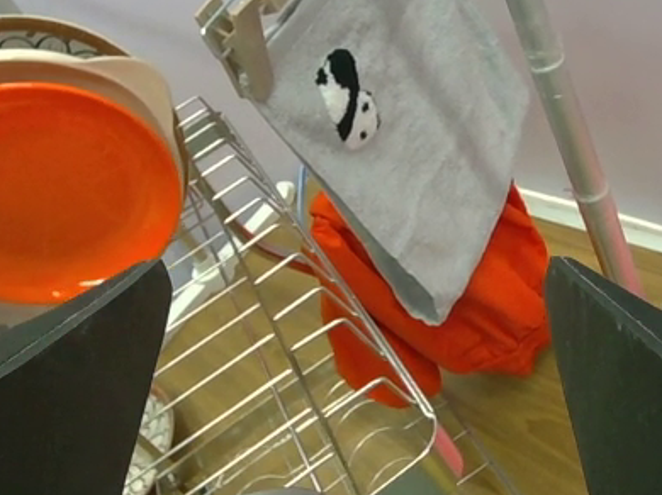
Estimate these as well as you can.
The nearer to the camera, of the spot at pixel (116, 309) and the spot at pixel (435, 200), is the spot at pixel (116, 309).
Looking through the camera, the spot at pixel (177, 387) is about 886 mm away.
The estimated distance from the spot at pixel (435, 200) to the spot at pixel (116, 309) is 383 mm.
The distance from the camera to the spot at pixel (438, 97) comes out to 499 mm.
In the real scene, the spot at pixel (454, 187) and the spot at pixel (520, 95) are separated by 138 mm, point to point.
